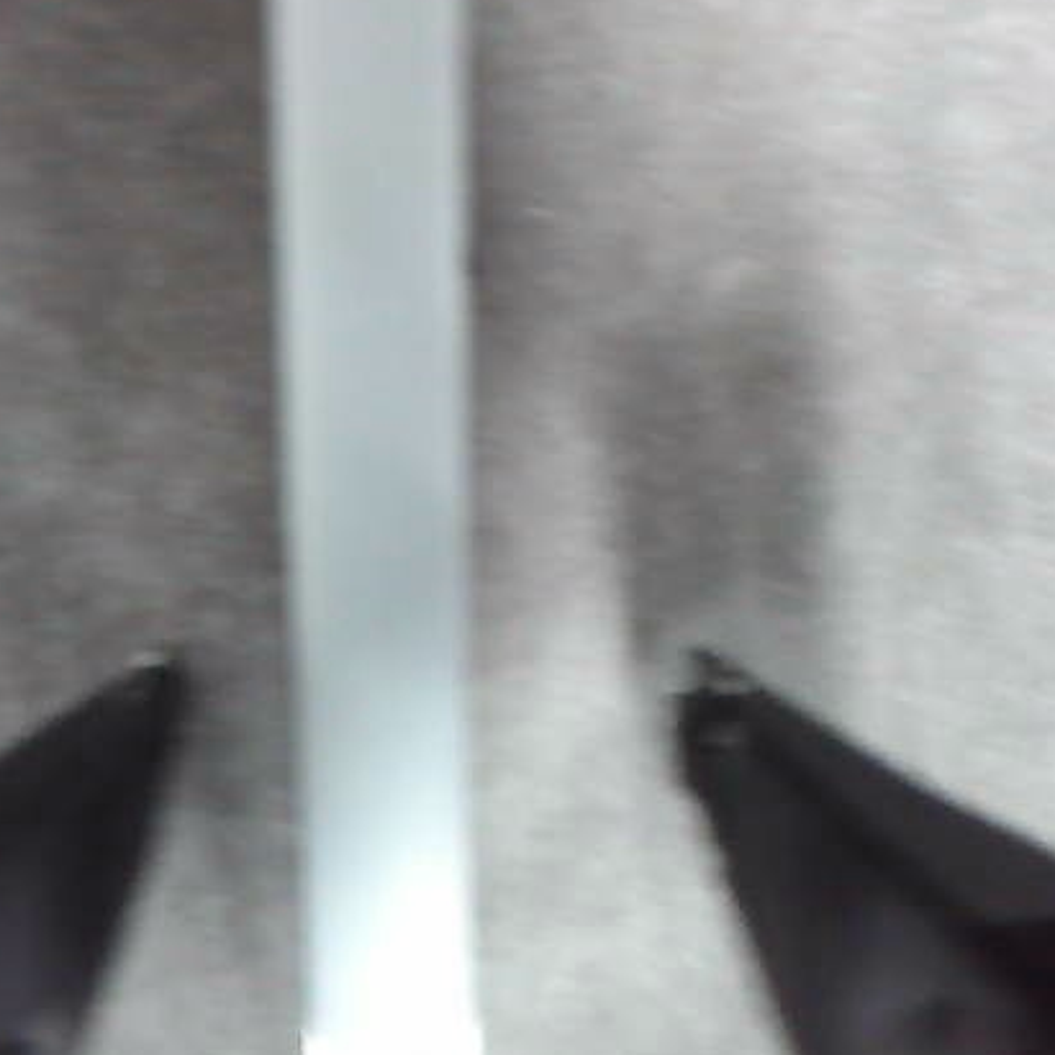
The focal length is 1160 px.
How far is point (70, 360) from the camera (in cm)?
13.6
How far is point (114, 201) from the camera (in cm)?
13.7
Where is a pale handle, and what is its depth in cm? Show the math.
Position in the image: (373, 458)
Opposite edges: (284, 455), (469, 452)
Size in pixels = √((469 − 284)² + (455 − 452)²) = 185 px
Physical size ≈ 2.0 cm
Distance = focal length × physical size ÷ size in pixels = 1160 × 2.0 ÷ 185 = 12.5 cm
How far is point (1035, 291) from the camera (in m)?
0.16
